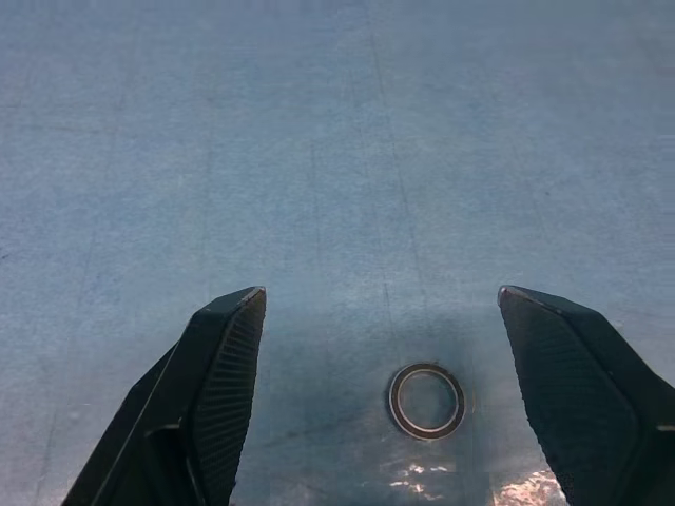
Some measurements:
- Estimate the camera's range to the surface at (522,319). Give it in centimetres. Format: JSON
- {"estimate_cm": 9.3}
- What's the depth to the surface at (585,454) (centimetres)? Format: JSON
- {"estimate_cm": 7.0}
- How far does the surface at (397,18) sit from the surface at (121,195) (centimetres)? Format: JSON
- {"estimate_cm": 15.5}
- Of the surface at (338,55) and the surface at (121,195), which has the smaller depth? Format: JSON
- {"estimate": "surface at (121,195)"}
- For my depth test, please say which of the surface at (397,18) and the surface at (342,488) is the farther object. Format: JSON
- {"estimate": "surface at (397,18)"}
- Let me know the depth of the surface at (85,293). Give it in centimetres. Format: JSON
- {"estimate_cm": 12.9}
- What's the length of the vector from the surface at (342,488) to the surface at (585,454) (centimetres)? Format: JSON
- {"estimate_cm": 6.3}
